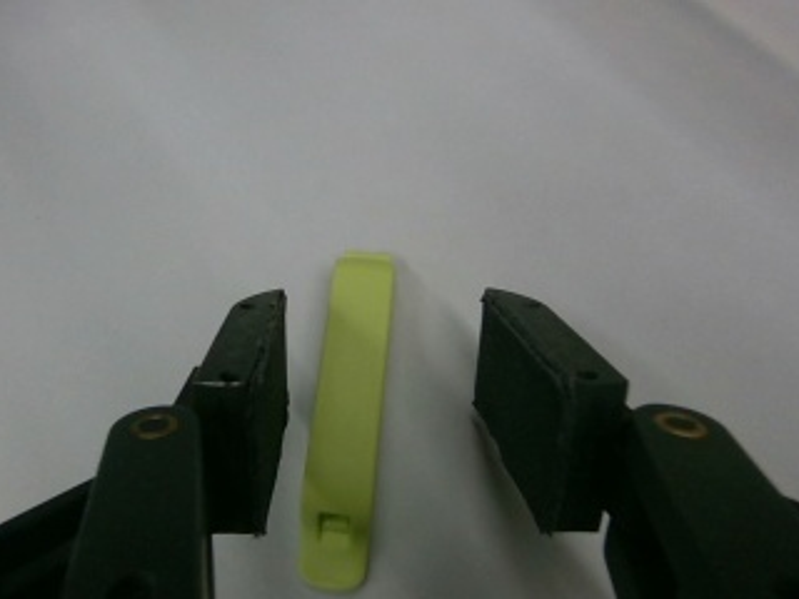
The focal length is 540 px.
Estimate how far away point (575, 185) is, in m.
0.13
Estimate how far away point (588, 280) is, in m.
0.12
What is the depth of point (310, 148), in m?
0.14
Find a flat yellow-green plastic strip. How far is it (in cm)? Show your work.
Pixel: (348, 413)
Opposite edges: (314, 418), (381, 424)
Span in pixels = sqrt((381 - 314)**2 + (424 - 418)**2) = 67 px
True span ~ 1.3 cm
Distance = focal length * true span / span in pixels = 540 * 1.3 / 67 = 10.5 cm
